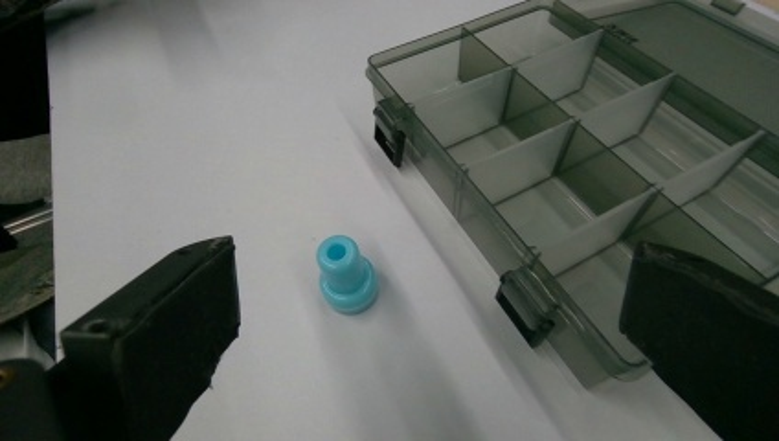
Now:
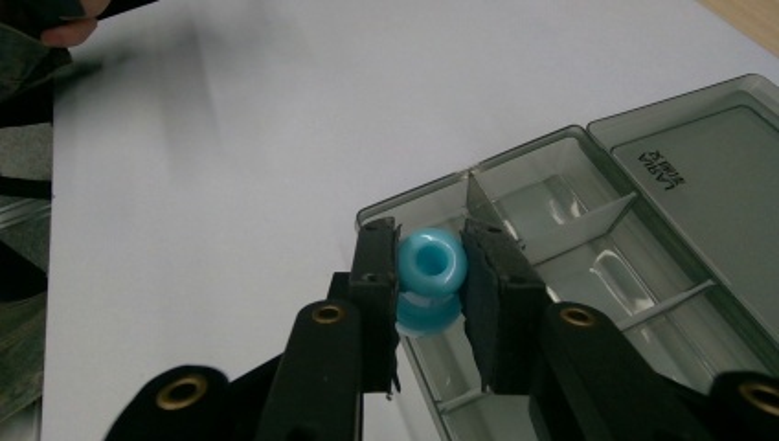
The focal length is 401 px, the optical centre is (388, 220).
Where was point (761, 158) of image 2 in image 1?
[695, 32]
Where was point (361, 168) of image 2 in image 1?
[359, 64]
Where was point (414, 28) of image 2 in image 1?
out of view
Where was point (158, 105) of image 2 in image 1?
[156, 35]
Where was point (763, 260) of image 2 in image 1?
[708, 93]
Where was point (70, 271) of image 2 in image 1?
[75, 161]
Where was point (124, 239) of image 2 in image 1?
[130, 132]
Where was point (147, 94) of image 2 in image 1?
[144, 28]
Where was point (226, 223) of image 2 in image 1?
[235, 111]
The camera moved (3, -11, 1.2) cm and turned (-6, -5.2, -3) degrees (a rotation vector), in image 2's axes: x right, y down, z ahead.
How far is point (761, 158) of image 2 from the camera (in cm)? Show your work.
Match in image 1: (695, 32)
Lens distortion: small
Without the rotation = (695, 32) rotated by (6, 5.2, 3) degrees = (791, -21)
Parallax in y = -21 - 158 = -179 px
Pixels from centre = -21 - 220 = -241 px
Depth = (focal length × move down - pixels from centre × move ahead) / parallax = (401 × (-11) - (-241) × 1.2) / (-179) = (-4411 - (-289.2)) / (-179) = -4121.8 / (-179) = 23.0 cm
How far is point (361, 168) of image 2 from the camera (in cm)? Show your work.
Match in image 1: (359, 64)
Lens distortion: small
Without the rotation = (359, 64) rotated by (6, 5.2, 3) degrees = (405, 13)
Parallax in y = 13 - 168 = -155 px
Pixels from centre = 13 - 220 = -207 px
Depth = (focal length × move down - pixels from centre × move ahead) / parallax = (401 × (-11) - (-207) × 1.2) / (-155) = (-4411 - (-248.4)) / (-155) = -4162.6 / (-155) = 26.9 cm
